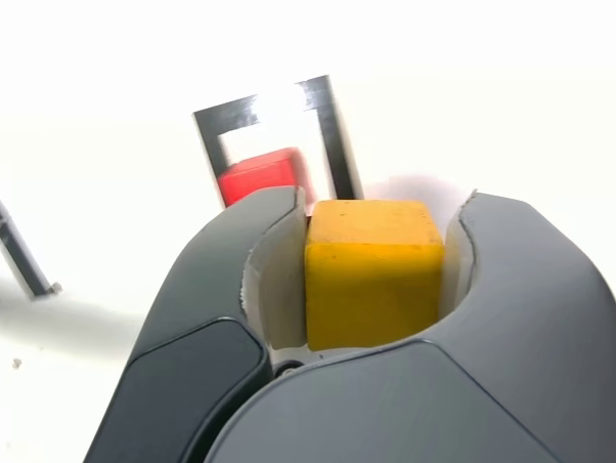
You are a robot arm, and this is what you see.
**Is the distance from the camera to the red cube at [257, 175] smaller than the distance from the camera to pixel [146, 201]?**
Yes

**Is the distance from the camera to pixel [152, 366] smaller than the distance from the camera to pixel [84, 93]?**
Yes

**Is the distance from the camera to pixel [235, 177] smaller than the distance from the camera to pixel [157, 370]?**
No

